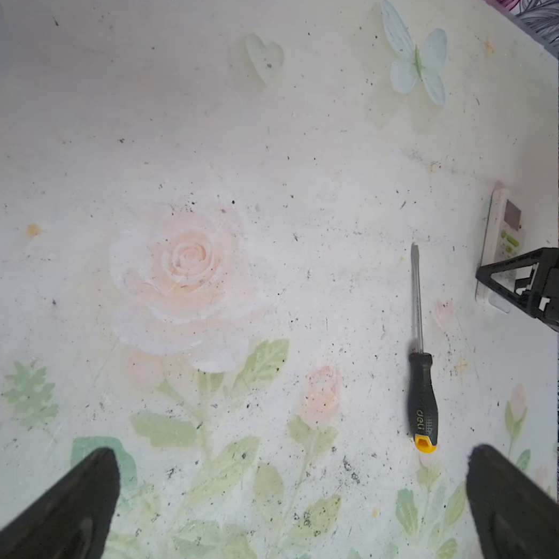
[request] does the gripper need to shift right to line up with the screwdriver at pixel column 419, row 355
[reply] yes
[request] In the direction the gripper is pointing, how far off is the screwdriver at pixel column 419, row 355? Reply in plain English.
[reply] Along where the gripper points, the separation between its tips and the screwdriver at pixel column 419, row 355 is 21.8 cm.
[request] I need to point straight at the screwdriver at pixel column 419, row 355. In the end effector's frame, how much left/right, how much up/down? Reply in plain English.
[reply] Aligning the claw with the screwdriver at pixel column 419, row 355 in gripper coordinates takes 12.7 cm to the right and 14.8 cm down.
